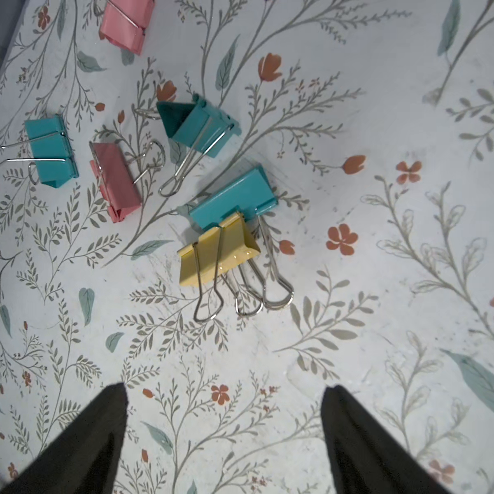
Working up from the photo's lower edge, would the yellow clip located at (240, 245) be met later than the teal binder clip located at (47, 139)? No
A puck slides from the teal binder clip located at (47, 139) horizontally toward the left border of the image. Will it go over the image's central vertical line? No
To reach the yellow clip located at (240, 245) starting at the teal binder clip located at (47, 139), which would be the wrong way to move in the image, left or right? Left
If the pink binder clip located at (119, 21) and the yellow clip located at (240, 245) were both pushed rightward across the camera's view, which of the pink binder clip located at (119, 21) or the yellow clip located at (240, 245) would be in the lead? The yellow clip
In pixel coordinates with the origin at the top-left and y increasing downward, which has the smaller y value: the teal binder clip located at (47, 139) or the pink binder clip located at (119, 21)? The pink binder clip
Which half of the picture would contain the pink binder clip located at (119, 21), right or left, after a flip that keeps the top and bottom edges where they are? Right
